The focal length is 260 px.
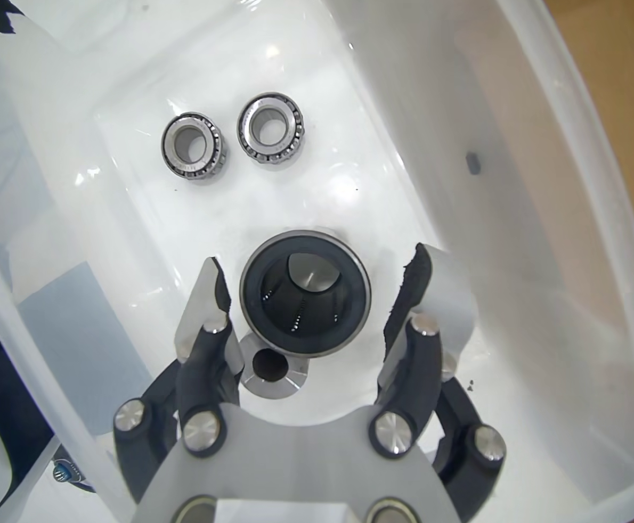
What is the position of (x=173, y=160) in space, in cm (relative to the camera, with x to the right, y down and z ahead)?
(-8.5, -6.0, 14.3)

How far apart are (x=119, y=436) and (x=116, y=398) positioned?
6.79 inches

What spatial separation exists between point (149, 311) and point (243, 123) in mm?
143

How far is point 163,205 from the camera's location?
0.538ft

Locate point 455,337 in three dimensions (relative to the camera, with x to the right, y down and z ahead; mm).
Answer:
(45, 25, 83)

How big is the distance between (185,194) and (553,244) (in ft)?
0.618

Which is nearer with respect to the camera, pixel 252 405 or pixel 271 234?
pixel 271 234

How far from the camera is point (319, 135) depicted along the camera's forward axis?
0.150 meters

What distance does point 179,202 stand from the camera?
0.535 ft

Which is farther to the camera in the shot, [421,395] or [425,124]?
[425,124]

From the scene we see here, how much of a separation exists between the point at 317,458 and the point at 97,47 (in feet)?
0.850

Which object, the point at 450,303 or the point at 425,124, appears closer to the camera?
the point at 450,303

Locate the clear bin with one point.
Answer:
[563, 146]

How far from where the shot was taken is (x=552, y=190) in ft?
0.237

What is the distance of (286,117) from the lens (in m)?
0.136

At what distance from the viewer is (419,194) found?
0.150m

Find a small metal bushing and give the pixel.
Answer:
[271, 370]

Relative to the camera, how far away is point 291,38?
142 mm

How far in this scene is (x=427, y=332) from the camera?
0.259ft
